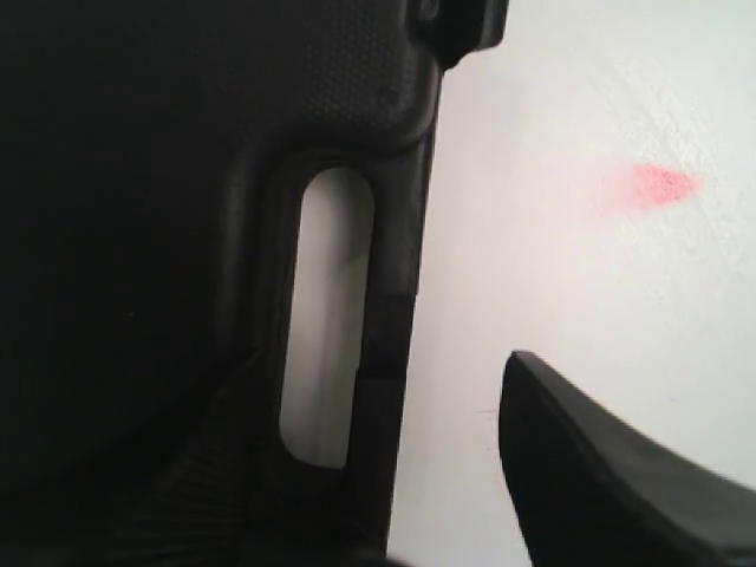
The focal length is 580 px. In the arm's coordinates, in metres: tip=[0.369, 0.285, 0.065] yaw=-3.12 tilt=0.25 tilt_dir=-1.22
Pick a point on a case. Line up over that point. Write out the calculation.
Case: at (143, 177)
Where the gripper would land: (391, 367)
Error right in the picture ≈ -0.060 m
Error up in the picture ≈ 0.049 m
Picture right, in the arm's axes = (cos(yaw), sin(yaw)) = (cos(-3.12), sin(-3.12)) = (-1.000, -0.022)
Picture up, in the arm's axes = (-sin(yaw), cos(yaw)) = (0.022, -1.000)
Move = error right × picture right + error up × picture up = -0.060 × (-1.000, -0.022) + 0.049 × (0.022, -1.000) = (0.061, -0.048) m
Goal = tip + move = (0.369, 0.285) + (0.061, -0.048) = (0.430, 0.237) m
Length of the move = √(0.061² + (-0.048)²) = 0.078 m
Lined up before moving (within 0.02 m)? 0.078 ≥ 0.02, so no
